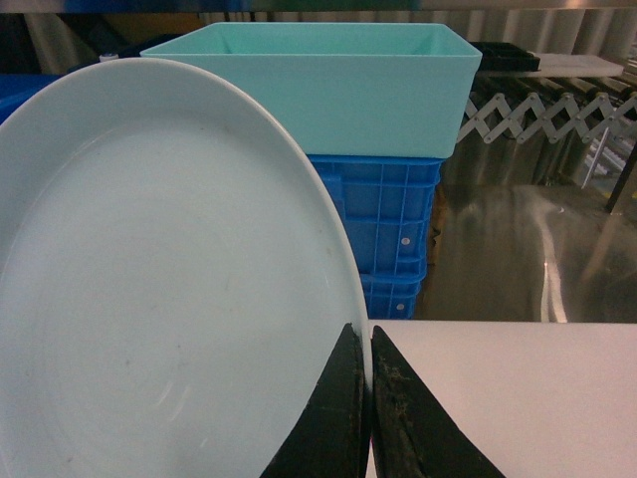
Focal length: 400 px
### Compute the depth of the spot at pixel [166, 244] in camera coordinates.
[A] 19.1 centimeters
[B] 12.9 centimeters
[B] 12.9 centimeters

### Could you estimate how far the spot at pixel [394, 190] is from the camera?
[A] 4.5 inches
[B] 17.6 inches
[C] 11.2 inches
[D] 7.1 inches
[B] 17.6 inches

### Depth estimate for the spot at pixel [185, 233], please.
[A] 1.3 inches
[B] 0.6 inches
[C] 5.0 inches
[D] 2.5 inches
[C] 5.0 inches

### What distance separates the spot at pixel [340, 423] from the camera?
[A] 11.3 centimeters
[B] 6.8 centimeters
[B] 6.8 centimeters

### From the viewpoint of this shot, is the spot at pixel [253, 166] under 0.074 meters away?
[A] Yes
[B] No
[B] No

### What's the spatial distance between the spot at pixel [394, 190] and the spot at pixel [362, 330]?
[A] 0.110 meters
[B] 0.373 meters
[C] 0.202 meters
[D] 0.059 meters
[B] 0.373 meters

